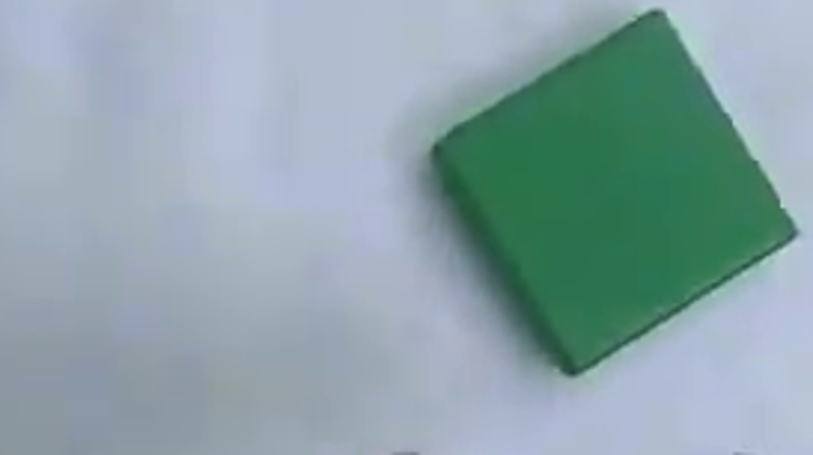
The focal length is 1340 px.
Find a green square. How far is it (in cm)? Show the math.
Position in the image: (614, 191)
Edges: (492, 266), (728, 117)
Apparent size = √((728 − 492)² + (266 − 117)²) = 279 px
Actual size ≈ 3.6 cm
Depth = focal length × actual size ÷ apparent size = 1340 × 3.6 ÷ 279 = 17.3 cm
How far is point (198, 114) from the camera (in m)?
0.175
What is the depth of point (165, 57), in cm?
17.5
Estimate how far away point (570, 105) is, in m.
0.173
